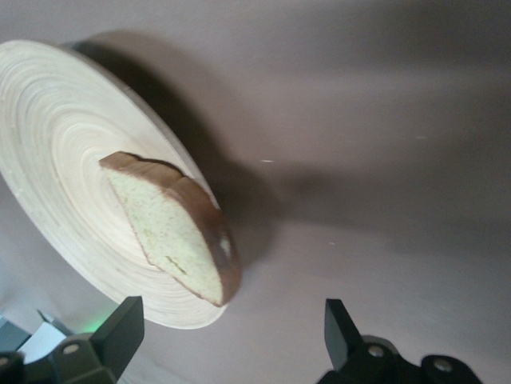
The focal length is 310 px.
Question: Does the TCP fall short of the plate at (68, 115) after 5.2 cm along its heading? Write 1 for yes and 0 for no.
Answer: 1

Question: How far forward is the bread at (181, 232), measured from the fingertips along where the gripper points, in centimetres? Roughly is fine. Leave out the unit.
Answer: 6

Question: Need to align with the bread at (181, 232): what's my horizontal and vertical correction, in centimetres? Roughly is fine. Leave out the unit. Use signs: + is right and down.
Answer: [-4, -3]

Question: Relative to the hand, does the plate at (68, 115) fall on the left or right?
Answer: left

Question: Up or down relative to the camera picture to get the arm pointing at the plate at (68, 115)?
Answer: up

